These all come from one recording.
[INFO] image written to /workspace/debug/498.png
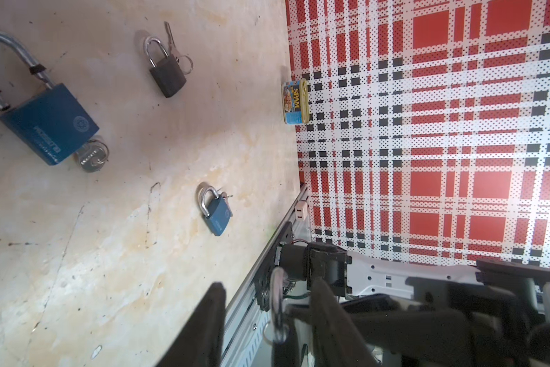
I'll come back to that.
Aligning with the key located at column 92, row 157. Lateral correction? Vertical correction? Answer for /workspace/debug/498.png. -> 125mm left and 13mm up, roughly.
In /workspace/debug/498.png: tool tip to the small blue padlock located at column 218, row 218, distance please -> About 219mm straight-line.
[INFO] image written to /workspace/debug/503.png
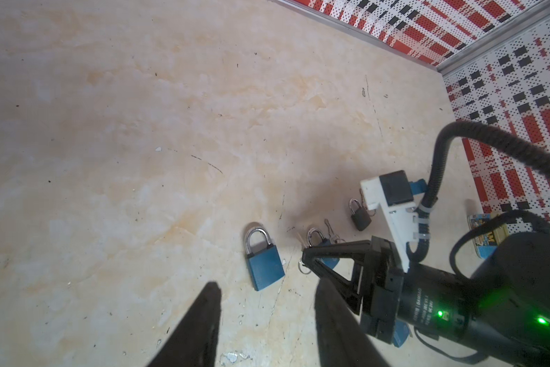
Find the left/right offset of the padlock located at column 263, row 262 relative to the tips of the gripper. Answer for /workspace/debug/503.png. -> Approximately 3mm left.
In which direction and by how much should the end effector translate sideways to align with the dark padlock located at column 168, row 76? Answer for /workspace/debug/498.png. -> 94mm left.
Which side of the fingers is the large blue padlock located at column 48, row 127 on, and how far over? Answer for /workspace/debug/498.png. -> 130mm left or so.
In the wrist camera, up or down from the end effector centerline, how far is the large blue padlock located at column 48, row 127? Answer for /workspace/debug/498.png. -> Jog 40mm up.
